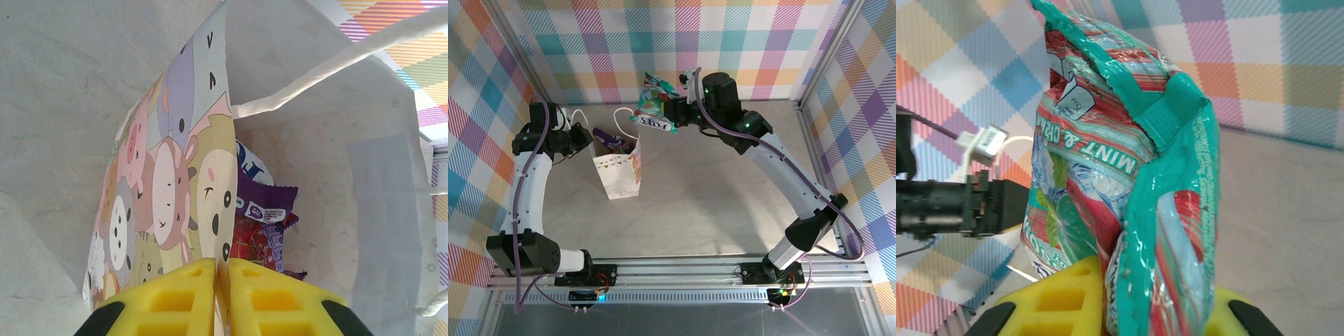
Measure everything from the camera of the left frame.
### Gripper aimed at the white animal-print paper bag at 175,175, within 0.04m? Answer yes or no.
yes

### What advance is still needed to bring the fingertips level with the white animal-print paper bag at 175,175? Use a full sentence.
The approach depth from the fingertips to the white animal-print paper bag at 175,175 is about 42mm.

